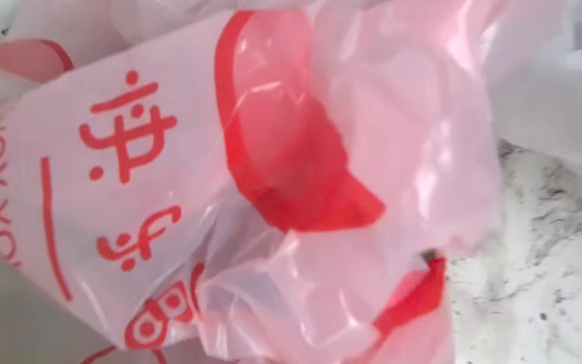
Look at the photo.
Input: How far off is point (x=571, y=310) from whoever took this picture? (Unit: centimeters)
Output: 28.0 centimeters.
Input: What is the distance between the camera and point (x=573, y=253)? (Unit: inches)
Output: 11.5 inches.
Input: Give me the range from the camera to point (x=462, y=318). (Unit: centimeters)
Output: 26.0 centimeters.
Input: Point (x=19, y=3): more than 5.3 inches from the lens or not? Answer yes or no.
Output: Yes.
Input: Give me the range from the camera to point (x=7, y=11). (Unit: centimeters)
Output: 24.3 centimeters.
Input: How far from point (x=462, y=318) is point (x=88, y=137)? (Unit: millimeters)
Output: 219 millimeters.
